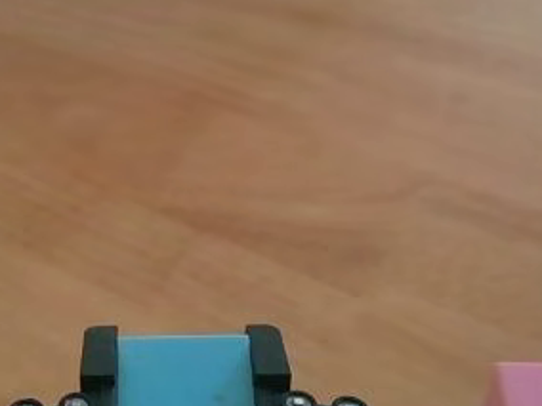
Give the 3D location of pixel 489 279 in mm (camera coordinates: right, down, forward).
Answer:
(83, 29, 312)

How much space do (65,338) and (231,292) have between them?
0.226ft

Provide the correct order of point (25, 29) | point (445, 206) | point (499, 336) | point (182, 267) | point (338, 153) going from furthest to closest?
point (25, 29), point (338, 153), point (445, 206), point (182, 267), point (499, 336)

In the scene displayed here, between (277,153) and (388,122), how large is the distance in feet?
0.184

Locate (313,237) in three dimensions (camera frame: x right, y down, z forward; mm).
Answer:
(17, 14, 327)

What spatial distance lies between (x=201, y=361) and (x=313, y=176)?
19.4cm

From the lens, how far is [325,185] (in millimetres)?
346

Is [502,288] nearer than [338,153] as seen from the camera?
Yes

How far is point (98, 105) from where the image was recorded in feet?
1.265

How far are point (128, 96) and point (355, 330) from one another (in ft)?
0.581

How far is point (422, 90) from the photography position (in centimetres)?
38.8

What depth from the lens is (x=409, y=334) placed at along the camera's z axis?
0.970 feet

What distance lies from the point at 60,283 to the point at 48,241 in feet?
0.081

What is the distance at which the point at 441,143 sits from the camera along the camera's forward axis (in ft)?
1.188

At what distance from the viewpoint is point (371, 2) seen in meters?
0.441

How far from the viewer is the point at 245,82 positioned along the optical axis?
1.300ft

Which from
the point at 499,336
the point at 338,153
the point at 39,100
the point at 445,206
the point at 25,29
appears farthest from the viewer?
the point at 25,29

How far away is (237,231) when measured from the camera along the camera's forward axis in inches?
12.93

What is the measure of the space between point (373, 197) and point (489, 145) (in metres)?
0.063

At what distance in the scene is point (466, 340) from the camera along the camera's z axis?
29.4 cm

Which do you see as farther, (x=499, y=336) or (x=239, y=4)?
(x=239, y=4)

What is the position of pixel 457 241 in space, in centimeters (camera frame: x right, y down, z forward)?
(7.4, 1.5, 32.5)

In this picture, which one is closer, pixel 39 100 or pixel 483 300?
pixel 483 300
